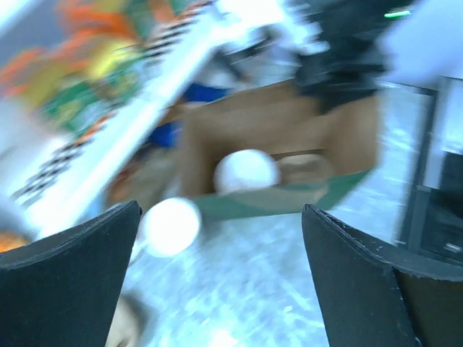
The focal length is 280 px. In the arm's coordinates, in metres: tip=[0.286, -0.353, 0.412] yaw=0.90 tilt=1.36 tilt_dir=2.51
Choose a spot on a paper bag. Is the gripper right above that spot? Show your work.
Paper bag: pixel (278, 122)
Going straight down, the gripper lands at: (261, 287)
Error right in the picture ≈ 0.044 m
Error up in the picture ≈ 0.232 m
Picture right, in the arm's axes = (cos(yaw), sin(yaw)) = (cos(0.90), sin(0.90)) = (0.622, 0.783)
Picture up, in the arm's axes = (-sin(yaw), cos(yaw)) = (-0.783, 0.622)
Move = error right × picture right + error up × picture up = 0.044 × (0.622, 0.783) + 0.232 × (-0.783, 0.622) = (-0.154, 0.179) m
New position = tip + move = (0.286, -0.353) + (-0.154, 0.179) = (0.132, -0.174) m
Length of the move = √((-0.154)² + 0.179²) = 0.236 m
Lined up (within 0.02 m)? 0.236 ≥ 0.02, so no
